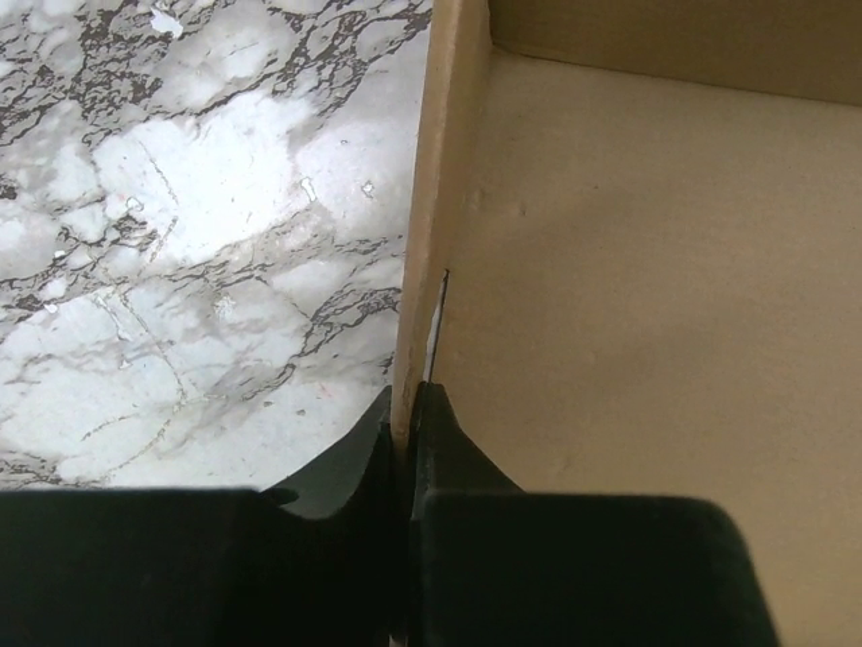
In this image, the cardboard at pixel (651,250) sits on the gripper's right.
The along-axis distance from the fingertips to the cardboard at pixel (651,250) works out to 4 centimeters.
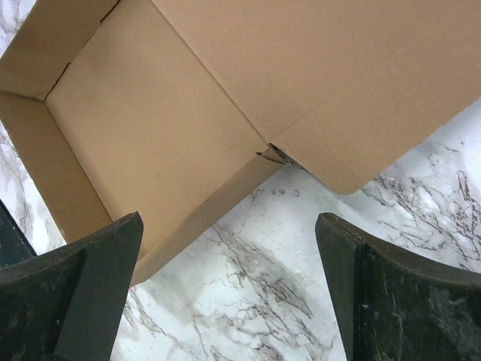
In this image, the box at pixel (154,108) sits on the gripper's left.
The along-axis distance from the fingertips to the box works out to 17 centimeters.
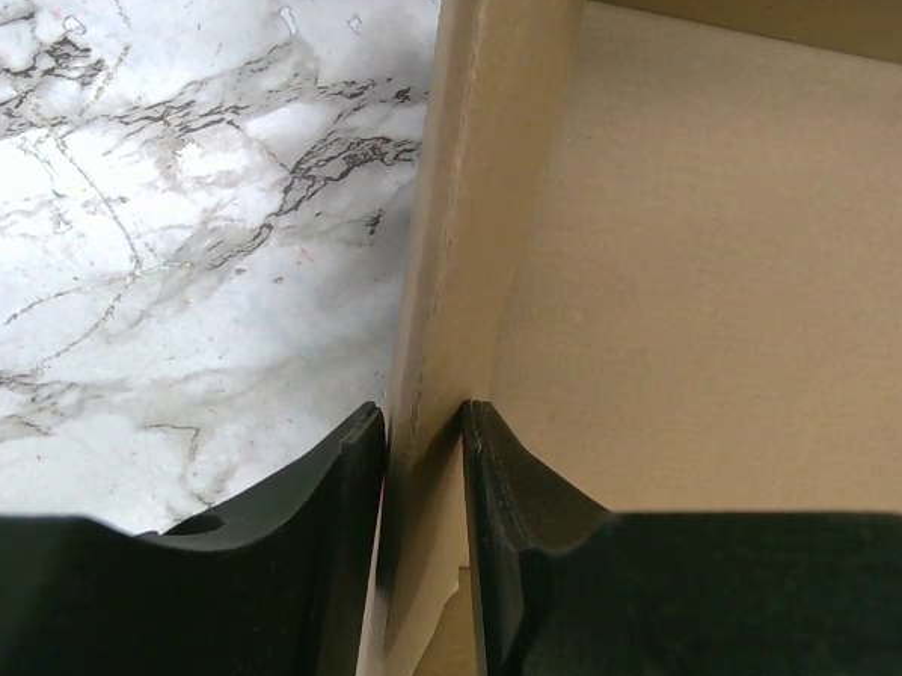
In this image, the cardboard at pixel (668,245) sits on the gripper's right.
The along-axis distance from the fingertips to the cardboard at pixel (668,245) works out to 4 centimeters.
